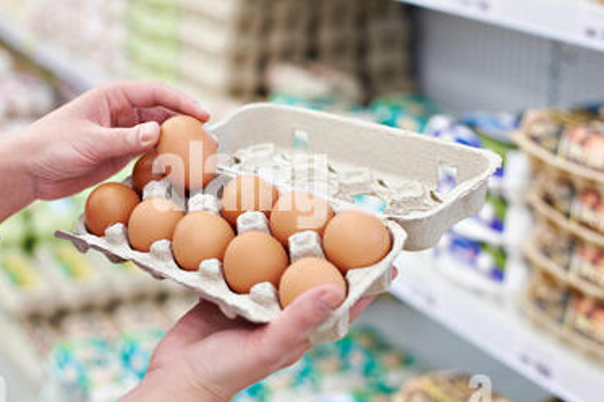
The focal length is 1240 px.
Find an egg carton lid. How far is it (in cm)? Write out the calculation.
Location: (378, 159)
Edges: (232, 114), (484, 195)
Span in pixels = sqrt((484 - 232)^2 + (195 - 114)^2) = 265 px
Actual span ≈ 18.8 cm
Distance = focal length * actual span / span in pixels = 1240 * 18.8 / 265 = 88.0 cm
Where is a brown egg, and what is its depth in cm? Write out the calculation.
Location: (187, 153)
Edges: (174, 117), (199, 187)
Span in pixels = sqrt((199 - 174)^2 + (187 - 117)^2) = 74 px
Actual span ≈ 5.2 cm
Distance = focal length * actual span / span in pixels = 1240 * 5.2 / 74 = 87.1 cm
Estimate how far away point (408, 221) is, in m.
0.796
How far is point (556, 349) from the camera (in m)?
0.962
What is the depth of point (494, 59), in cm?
135.7
